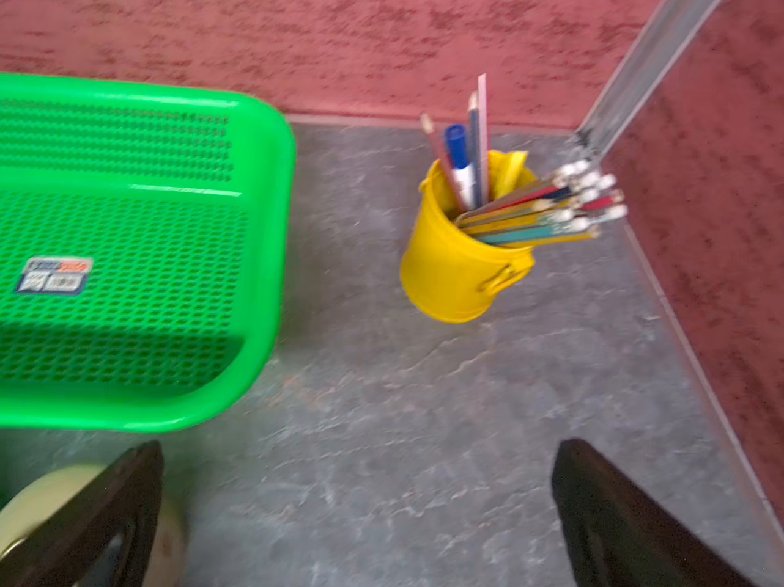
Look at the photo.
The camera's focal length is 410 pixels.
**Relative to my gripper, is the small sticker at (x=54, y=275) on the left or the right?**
Left.

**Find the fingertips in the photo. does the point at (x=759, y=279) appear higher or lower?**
Higher.

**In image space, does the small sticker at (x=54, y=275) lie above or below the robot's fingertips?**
Above.

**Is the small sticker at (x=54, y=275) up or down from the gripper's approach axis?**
Down.

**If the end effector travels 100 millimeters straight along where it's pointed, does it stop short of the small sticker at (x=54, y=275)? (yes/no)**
Yes.

